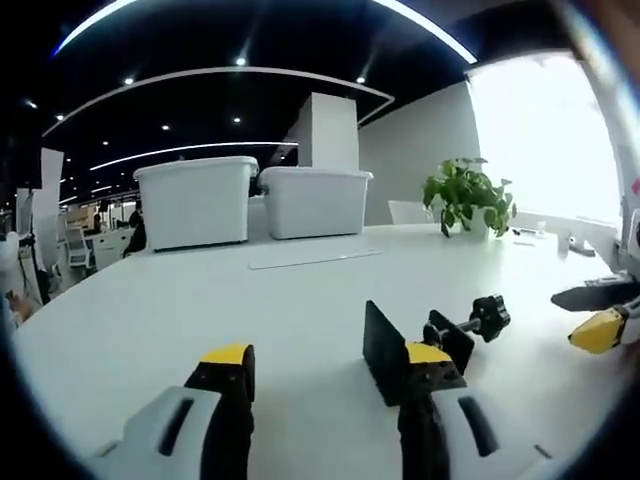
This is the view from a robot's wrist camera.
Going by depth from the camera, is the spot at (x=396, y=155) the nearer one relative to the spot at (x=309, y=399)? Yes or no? no
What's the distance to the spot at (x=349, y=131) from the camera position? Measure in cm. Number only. 295
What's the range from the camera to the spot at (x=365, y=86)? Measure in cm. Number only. 260
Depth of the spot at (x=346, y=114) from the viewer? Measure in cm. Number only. 289
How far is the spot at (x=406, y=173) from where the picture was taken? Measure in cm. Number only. 319
